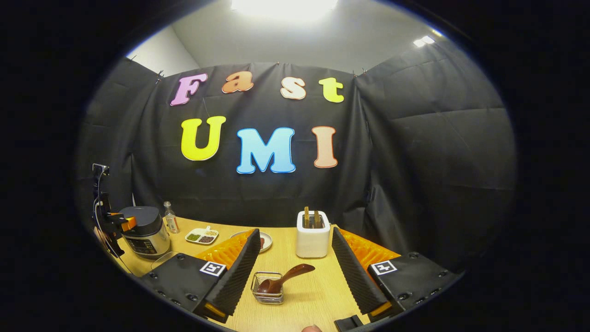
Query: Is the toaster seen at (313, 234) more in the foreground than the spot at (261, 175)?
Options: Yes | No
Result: Yes
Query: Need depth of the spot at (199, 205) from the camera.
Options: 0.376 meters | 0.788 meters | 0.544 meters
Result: 0.788 meters
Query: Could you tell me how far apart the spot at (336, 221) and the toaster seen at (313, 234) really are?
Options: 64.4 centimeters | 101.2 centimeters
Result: 64.4 centimeters
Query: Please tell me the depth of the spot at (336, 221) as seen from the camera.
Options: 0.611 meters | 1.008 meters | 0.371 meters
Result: 1.008 meters
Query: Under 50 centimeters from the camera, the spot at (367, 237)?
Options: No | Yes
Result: No
